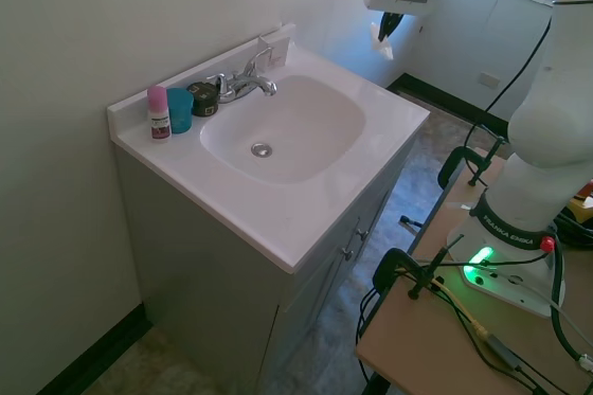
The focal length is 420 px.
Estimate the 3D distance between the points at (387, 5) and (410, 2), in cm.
6.6
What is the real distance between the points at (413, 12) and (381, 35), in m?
0.103
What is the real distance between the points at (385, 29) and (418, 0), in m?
0.112
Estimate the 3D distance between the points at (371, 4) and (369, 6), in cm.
0.7
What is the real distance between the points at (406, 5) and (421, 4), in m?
0.047
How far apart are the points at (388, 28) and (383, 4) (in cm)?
8.6
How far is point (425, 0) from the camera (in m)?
1.135
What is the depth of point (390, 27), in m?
1.184
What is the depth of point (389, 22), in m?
1.173
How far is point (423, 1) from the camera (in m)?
1.137
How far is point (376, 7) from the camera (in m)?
1.121
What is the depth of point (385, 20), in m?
1.166
